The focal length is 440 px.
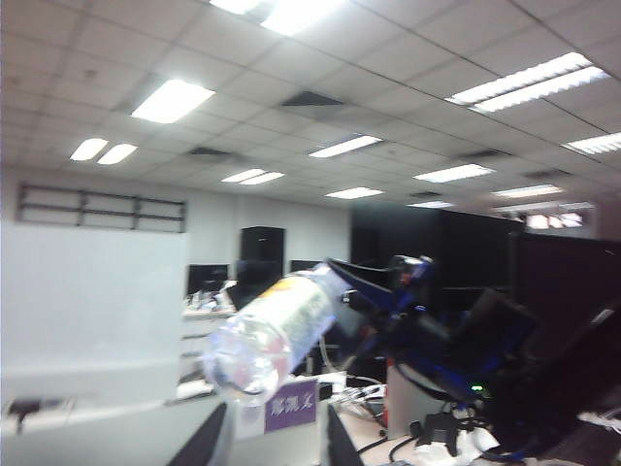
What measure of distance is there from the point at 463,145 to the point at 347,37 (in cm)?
239.8

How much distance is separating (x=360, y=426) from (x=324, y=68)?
274.8 centimetres

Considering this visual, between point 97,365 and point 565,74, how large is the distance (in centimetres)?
349.0

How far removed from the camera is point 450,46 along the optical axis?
113.26 inches

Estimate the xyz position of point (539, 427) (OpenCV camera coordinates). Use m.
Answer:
(0.193, 0.170, 0.388)

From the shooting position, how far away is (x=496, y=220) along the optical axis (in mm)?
1485

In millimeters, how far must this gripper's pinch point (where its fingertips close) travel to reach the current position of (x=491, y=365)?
373

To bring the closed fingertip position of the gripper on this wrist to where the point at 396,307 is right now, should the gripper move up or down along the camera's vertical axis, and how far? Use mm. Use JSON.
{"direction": "down", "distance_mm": 34}

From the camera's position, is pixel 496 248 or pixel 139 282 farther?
pixel 496 248

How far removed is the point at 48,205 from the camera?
5879 mm

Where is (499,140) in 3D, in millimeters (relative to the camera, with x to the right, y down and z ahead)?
(1872, -973, 4589)

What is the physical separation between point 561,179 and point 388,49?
13.244 ft

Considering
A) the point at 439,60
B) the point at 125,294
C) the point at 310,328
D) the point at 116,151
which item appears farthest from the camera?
the point at 116,151

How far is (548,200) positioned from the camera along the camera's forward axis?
660.1 centimetres

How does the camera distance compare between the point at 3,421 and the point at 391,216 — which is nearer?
the point at 3,421

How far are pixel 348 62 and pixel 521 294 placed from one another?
2.41 meters

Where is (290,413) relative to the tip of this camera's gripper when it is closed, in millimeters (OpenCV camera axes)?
(-45, 306, 753)

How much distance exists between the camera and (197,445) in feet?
0.27

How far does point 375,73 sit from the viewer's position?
3.30 meters

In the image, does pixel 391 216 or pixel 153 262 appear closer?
pixel 153 262

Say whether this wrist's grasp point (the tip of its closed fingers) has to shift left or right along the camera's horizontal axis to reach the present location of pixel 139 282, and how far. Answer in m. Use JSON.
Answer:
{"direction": "left", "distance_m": 0.330}

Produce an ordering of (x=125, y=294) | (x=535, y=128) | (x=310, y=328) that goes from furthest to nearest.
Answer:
(x=535, y=128) → (x=125, y=294) → (x=310, y=328)

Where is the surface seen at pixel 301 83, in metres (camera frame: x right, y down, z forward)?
(-0.138, -1.192, 3.479)

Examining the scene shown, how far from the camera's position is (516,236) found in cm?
122.1

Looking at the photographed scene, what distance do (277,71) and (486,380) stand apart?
3236 millimetres

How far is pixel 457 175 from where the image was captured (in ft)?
19.41

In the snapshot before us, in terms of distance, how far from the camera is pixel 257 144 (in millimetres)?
4974
